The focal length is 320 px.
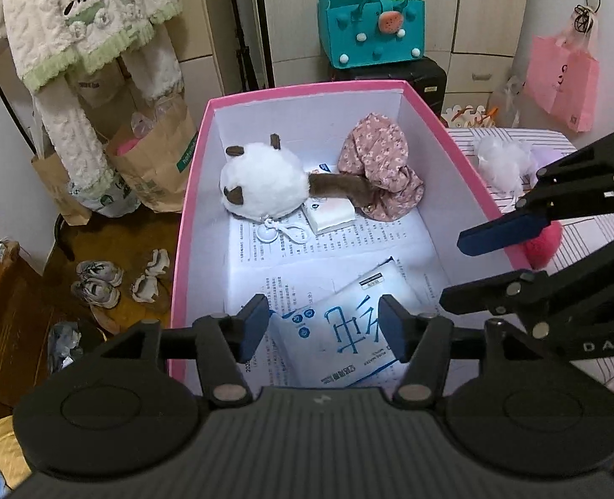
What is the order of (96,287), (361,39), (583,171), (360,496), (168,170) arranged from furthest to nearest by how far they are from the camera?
(96,287)
(168,170)
(361,39)
(583,171)
(360,496)

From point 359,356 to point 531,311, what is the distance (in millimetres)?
144

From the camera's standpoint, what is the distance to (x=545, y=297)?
9.5 centimetres

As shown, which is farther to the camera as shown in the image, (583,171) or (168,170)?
(168,170)

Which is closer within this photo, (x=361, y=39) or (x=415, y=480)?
(x=415, y=480)

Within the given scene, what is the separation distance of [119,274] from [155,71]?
74.4cm

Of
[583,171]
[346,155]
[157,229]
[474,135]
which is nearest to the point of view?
[583,171]

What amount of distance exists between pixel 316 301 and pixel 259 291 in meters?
0.06

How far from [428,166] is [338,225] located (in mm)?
104

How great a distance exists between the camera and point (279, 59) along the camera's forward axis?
2.918ft

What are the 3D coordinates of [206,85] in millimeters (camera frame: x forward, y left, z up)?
(1025, 382, 606)

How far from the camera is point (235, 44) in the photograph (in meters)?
1.04

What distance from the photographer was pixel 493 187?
0.34m

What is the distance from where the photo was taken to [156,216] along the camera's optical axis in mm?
1234

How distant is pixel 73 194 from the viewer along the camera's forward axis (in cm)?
90.1

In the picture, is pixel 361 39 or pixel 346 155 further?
pixel 361 39

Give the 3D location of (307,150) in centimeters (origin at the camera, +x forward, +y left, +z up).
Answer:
(33.5, 0.0, 10.9)

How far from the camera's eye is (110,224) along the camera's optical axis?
1.24 metres

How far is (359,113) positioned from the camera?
11.90 inches

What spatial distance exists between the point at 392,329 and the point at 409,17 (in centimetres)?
89.8

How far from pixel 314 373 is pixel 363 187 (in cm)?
17.3

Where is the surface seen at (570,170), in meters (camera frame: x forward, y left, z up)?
(0.124, -0.144, 0.040)

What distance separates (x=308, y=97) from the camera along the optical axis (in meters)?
0.29
